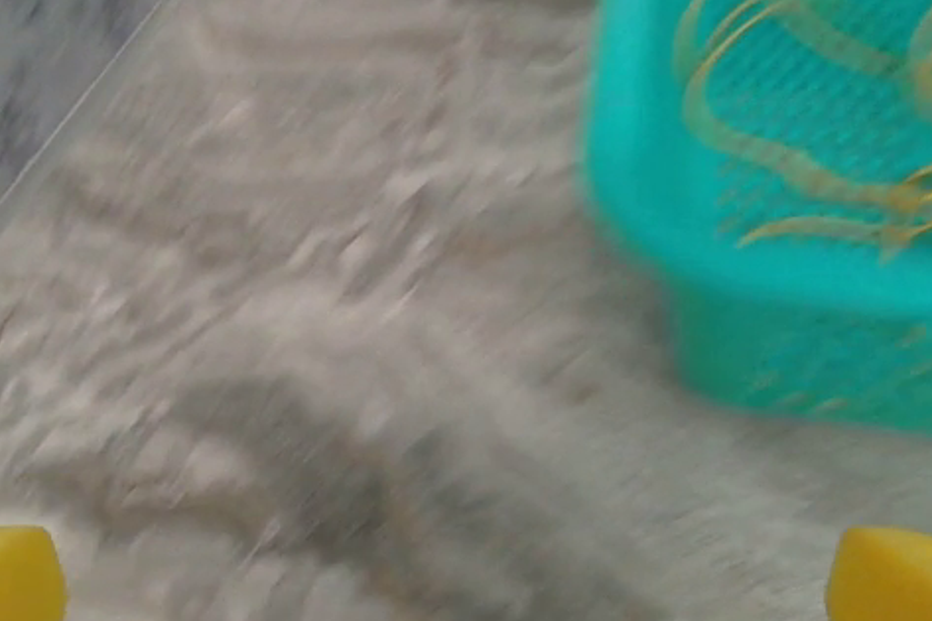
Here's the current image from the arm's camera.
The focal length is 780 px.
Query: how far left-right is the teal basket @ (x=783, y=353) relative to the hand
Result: Right: 0.084 m.
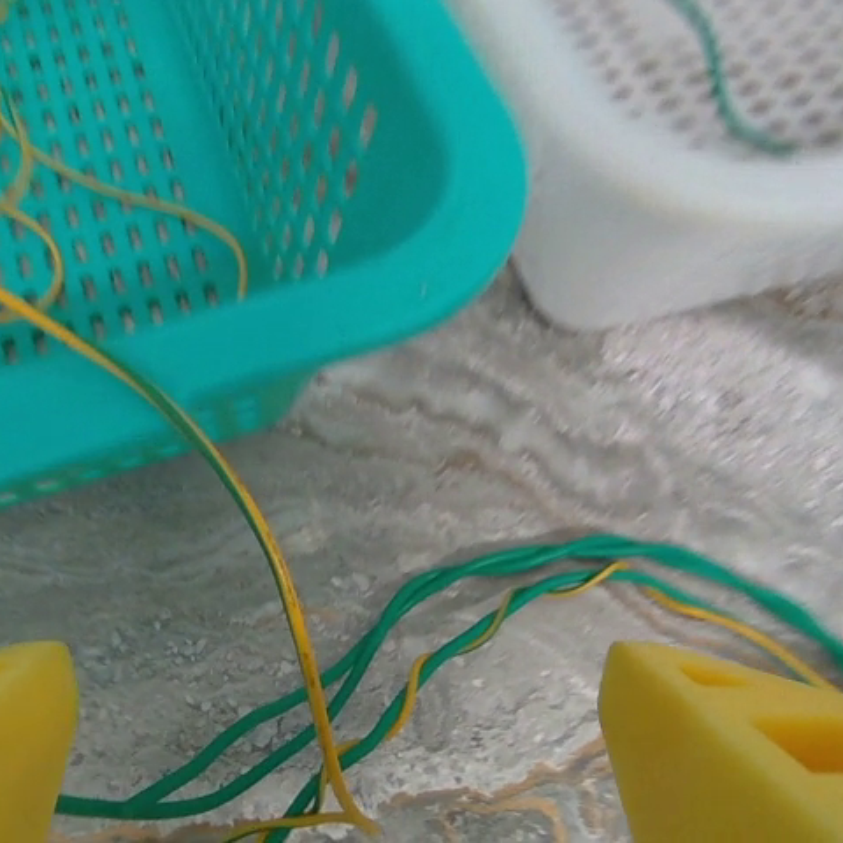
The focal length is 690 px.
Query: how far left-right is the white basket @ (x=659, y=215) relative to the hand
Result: Right: 0.050 m.
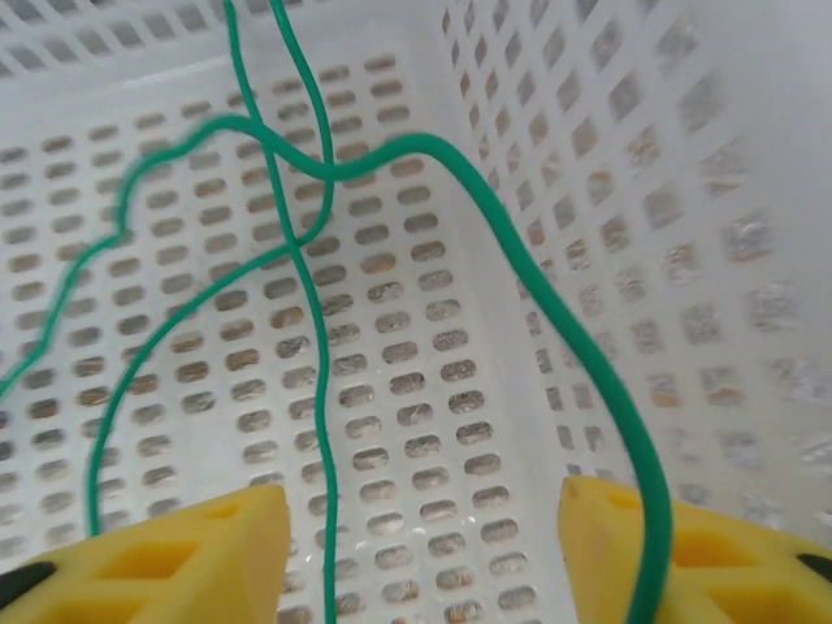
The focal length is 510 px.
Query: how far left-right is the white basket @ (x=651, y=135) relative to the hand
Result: Right: 0.037 m.
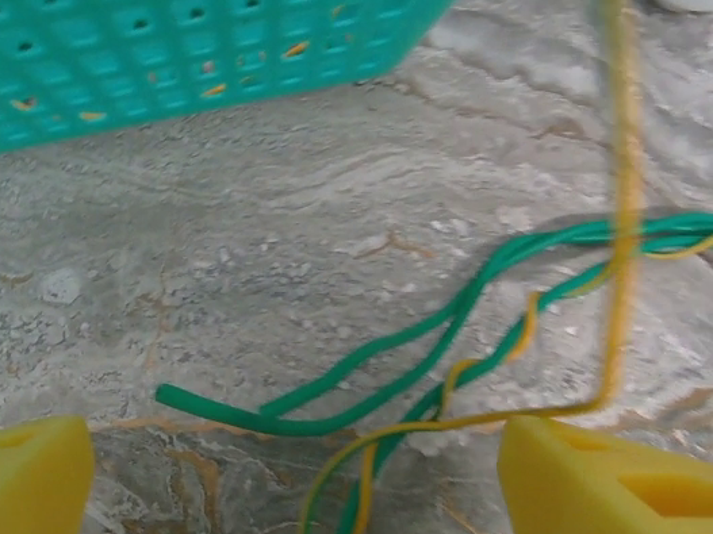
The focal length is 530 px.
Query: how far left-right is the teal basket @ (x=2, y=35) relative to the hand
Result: Left: 0.050 m.
